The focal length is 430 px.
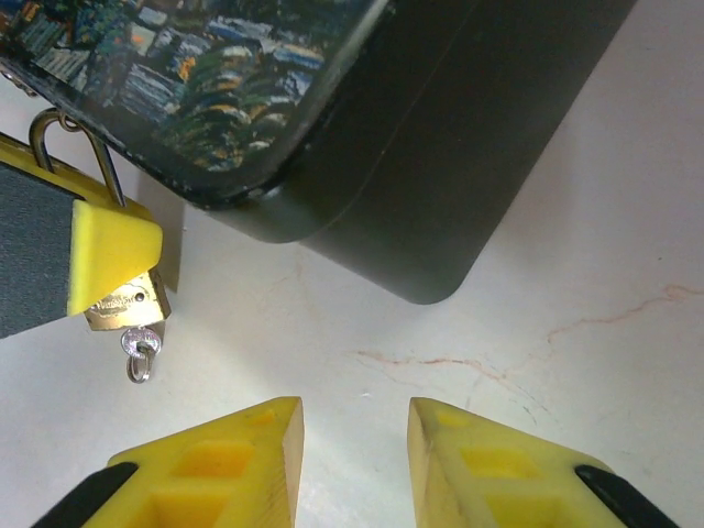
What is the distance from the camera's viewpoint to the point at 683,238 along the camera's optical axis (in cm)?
10.1

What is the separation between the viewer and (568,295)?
0.360ft

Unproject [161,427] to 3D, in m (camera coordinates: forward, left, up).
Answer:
(0.162, 0.071, -0.062)

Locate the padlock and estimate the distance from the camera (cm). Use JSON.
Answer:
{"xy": [127, 303], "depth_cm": 15.9}

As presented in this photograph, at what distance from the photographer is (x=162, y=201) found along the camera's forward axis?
196 millimetres

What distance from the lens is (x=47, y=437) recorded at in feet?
0.629

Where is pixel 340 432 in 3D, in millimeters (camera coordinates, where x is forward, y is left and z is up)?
(128, 3, -50)

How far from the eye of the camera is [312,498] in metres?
0.127

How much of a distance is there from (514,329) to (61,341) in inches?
8.06

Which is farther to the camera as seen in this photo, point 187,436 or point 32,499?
point 32,499

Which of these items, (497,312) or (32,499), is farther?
(32,499)

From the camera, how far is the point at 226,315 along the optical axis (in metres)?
0.161

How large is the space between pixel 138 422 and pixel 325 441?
85mm

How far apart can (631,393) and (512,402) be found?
0.087 feet

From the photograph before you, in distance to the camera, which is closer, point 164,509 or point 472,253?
point 164,509

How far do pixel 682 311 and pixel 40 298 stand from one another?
16.4 cm

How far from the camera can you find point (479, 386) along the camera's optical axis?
0.114m

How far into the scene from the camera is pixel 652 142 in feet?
0.359
